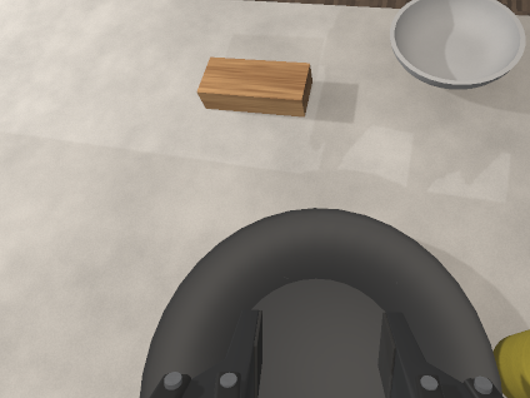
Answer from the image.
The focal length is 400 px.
what depth is the block near (256, 86) at
(Unit: cm) Just the number.
25.3
How far off is the bowl near (456, 39) from the fingertips in each gripper direction in cm? Just the number. Positive means left and down and forward.
(-9.9, -10.2, 16.1)
Based on the wrist camera, what up or down move of the end effector aligns it with the block near (256, 86) in cm? Just the number. Positive means down.
-7.4
fingertips—the plate near (319, 324) distance in cm? Just the number.
5.0
If the gripper moves 26 cm in the direction it points, is it still short of pixel (330, 49), or not? (Y/N)
N
If the gripper were to line up with the block near (256, 86), would it shift left or right?
left
